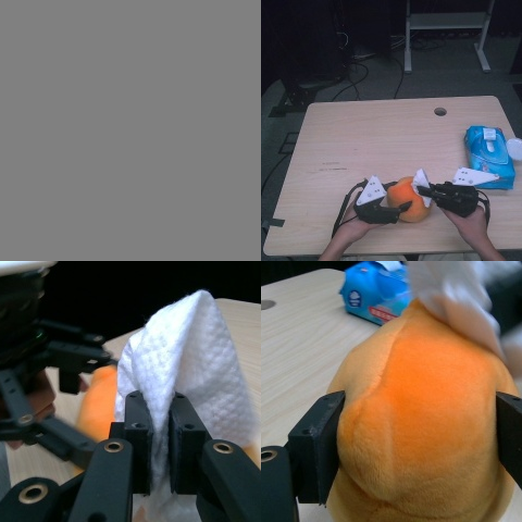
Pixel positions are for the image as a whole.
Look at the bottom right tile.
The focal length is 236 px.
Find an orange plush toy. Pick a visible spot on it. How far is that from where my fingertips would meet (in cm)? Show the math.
Where the fingertips would meet: pixel (418, 405), depth ≈ 11.2 cm
Orange plush toy: pixel (422, 424), depth ≈ 7.2 cm
Ahead = object depth - fingertip depth = 7.2 - 11.2 = -4.0 cm
Right of the fingertips ≈ -0.3 cm
Down from the fingertips ≈ 0.4 cm
Straight-line distance = sqrt(ahead^2 + right^2 + down^2) = sqrt((-4.0)^2 + (-0.3)^2 + 0.4^2) = 4.0 cm
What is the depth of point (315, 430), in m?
0.068
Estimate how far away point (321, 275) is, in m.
0.557
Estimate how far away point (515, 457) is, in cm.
7.8
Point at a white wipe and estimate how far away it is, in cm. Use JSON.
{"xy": [459, 298], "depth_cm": 8.8}
